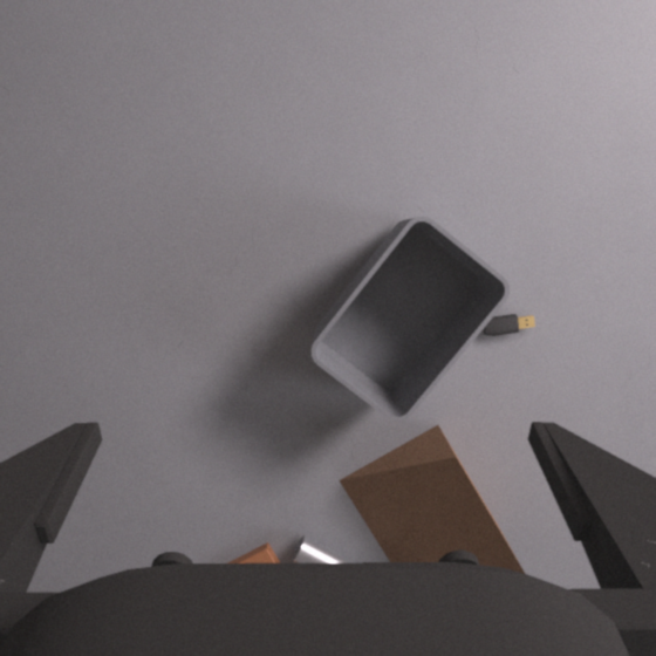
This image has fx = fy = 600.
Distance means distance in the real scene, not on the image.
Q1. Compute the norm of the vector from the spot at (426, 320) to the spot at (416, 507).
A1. 0.136m.

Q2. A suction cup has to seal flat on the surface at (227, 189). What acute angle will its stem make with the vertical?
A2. 0 degrees.

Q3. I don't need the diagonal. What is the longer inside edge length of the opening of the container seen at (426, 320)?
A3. 0.109m.

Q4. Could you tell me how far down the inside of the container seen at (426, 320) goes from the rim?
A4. 0.070m.

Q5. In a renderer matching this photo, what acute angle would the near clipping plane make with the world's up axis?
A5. 81 degrees.

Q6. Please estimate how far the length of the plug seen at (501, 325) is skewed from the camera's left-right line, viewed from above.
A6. 8 degrees.

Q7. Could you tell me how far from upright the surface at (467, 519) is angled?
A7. 53 degrees.

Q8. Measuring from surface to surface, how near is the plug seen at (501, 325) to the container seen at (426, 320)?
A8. 0.016m.

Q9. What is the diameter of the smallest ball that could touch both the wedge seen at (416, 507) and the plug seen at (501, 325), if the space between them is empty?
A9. 0.077m.

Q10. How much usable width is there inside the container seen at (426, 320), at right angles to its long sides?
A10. 0.072m.

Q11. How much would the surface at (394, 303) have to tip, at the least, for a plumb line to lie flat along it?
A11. 90 degrees.

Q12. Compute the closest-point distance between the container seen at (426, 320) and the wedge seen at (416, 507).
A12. 0.040m.

